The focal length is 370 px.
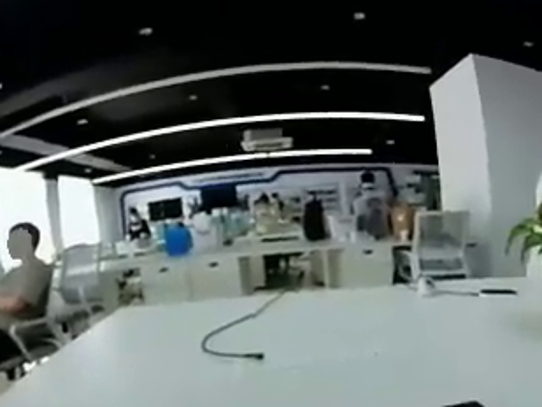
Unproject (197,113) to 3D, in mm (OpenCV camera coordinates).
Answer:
(-999, -1297, 5021)

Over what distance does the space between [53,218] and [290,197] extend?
3.722 meters

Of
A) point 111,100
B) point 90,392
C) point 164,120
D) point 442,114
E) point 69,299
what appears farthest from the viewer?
point 164,120

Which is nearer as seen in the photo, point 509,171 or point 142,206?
point 509,171

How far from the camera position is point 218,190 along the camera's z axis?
5455 mm

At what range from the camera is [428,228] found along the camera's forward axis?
270.9 cm

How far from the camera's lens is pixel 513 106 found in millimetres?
2856

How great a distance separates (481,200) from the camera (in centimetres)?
302.9

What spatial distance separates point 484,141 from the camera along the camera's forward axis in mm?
2902

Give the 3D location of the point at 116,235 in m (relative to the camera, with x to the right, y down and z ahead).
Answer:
(-2.284, 0.385, 5.181)

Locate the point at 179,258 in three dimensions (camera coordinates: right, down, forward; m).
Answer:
(-0.771, 0.448, 3.050)

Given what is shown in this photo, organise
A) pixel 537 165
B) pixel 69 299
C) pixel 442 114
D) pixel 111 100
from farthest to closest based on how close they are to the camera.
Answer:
pixel 111 100
pixel 442 114
pixel 537 165
pixel 69 299

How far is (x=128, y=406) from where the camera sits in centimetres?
45.0

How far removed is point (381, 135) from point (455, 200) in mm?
2182

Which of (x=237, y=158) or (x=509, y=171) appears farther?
(x=237, y=158)

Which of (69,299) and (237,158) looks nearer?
(69,299)

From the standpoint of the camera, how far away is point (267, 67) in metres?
3.801

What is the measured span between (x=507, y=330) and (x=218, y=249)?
3.062 m

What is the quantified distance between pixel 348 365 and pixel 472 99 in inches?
129.01

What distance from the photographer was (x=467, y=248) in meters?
2.829

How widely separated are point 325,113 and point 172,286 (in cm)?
352.4

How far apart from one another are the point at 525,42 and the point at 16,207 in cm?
646.4

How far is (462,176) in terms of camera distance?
3377mm
